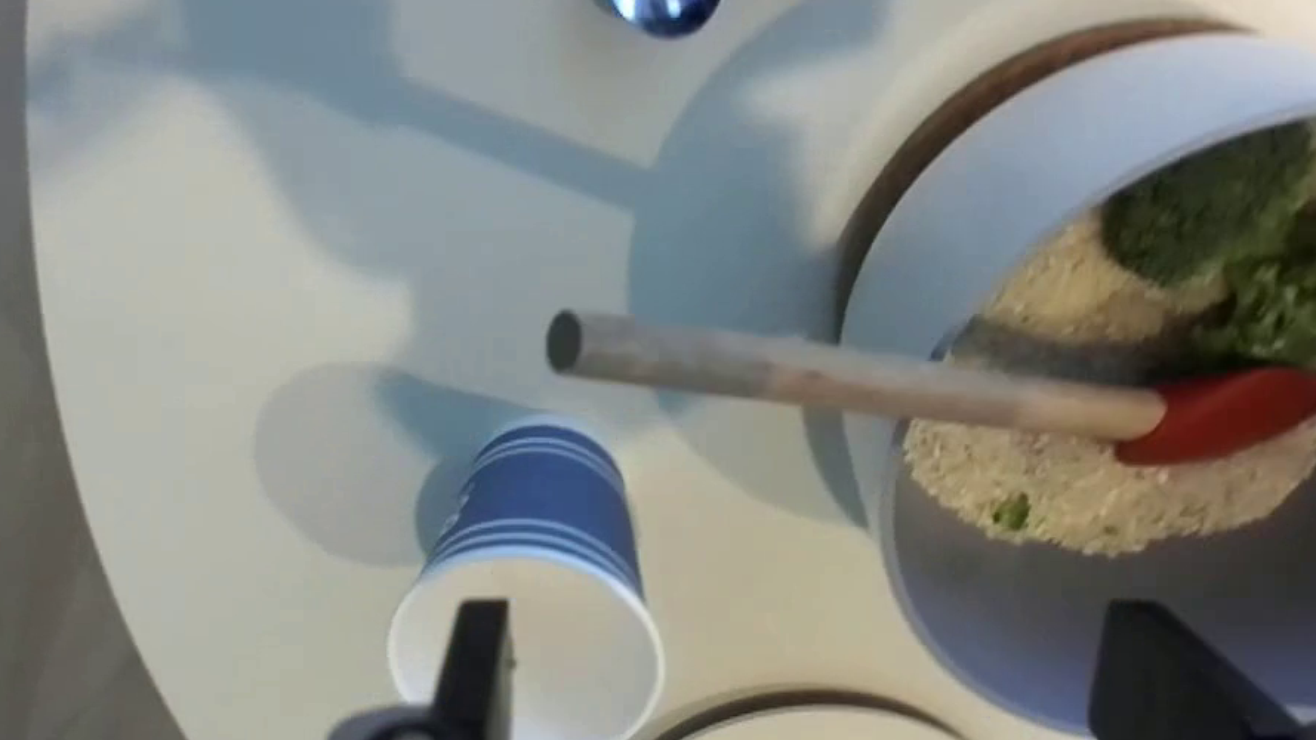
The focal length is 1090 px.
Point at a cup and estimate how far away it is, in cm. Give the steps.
Pixel: (532, 549)
Edges: (438, 538), (662, 656)
Apparent span = √((662 − 438)² + (656 − 538)²) = 253 px
Real span ≈ 8.1 cm
Distance from the camera = focal length × real span ÷ apparent span = 1090 × 8.1 ÷ 253 = 34.9 cm
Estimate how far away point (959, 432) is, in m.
0.404
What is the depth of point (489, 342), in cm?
40.7
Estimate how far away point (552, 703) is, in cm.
36.2
